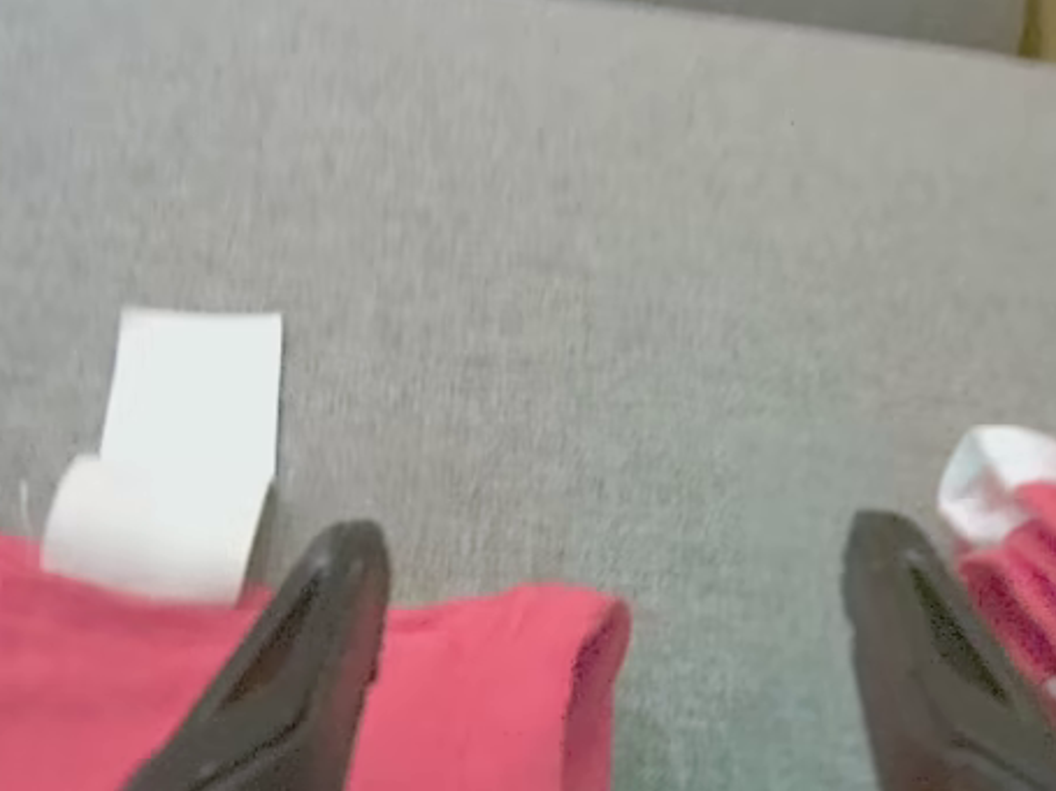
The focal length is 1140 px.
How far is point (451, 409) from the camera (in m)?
0.181
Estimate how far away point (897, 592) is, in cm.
9.5
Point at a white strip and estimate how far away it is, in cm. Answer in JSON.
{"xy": [182, 451], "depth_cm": 16.7}
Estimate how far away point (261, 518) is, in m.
0.164
